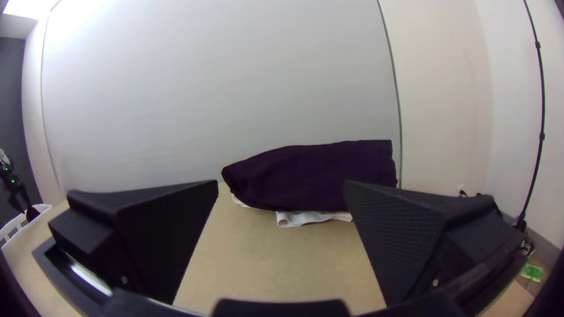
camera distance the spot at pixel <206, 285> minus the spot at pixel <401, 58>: -458mm.
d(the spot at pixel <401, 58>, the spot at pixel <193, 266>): 880mm.
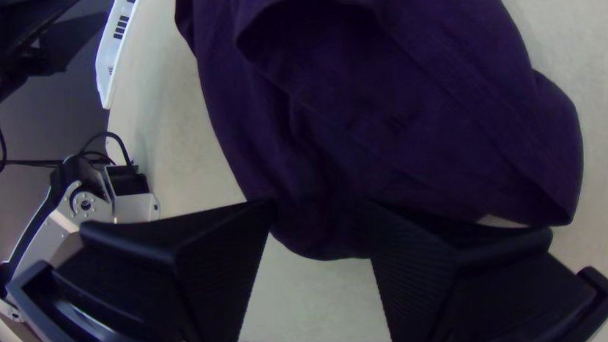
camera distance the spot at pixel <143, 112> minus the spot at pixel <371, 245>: 194mm.
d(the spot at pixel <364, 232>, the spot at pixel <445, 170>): 43mm.
